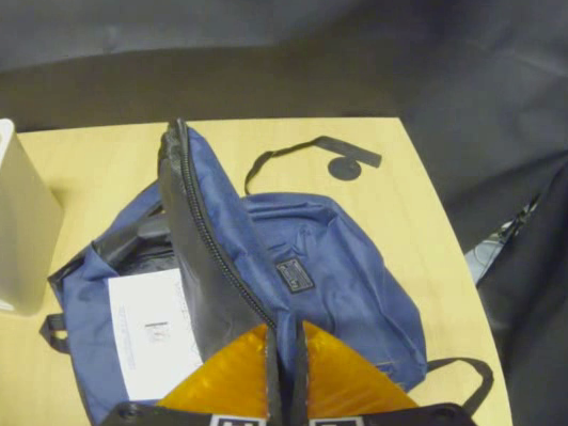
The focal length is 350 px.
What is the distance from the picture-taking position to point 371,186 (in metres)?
0.534

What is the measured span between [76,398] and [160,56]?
57.6 centimetres

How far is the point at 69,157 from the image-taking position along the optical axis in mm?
583

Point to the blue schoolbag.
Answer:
(290, 274)

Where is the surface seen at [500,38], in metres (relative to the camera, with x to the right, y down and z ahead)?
(0.350, -0.313, 0.423)

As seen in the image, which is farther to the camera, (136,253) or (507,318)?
(507,318)

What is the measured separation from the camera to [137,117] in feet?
2.059

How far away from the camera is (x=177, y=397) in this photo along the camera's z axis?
0.281ft

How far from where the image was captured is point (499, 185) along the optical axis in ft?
2.224

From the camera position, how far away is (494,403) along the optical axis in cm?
30.8

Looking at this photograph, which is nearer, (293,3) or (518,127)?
(293,3)

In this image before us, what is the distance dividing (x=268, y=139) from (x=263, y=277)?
1.611ft

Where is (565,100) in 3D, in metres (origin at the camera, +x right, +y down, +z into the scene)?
(0.525, -0.230, 0.469)

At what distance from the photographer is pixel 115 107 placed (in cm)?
59.8

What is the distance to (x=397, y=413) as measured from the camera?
72 mm

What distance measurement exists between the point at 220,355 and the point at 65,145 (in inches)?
26.88

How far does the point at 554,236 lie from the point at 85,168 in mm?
1022

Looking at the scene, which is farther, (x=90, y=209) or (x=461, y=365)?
(x=90, y=209)
